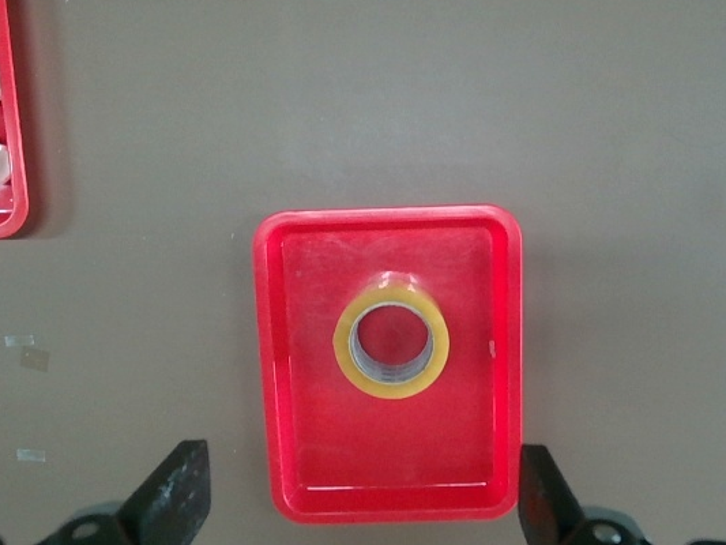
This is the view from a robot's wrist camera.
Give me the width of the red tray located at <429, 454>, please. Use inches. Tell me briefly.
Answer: roughly 10.6 inches
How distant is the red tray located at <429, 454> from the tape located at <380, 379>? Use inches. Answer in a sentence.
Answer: They're about 4.8 inches apart.
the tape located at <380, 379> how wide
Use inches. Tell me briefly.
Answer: Maybe 4.5 inches.
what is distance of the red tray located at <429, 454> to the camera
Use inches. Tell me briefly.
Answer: 22.9 inches, roughly.
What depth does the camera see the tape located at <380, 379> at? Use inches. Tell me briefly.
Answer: Estimated at 20.7 inches.
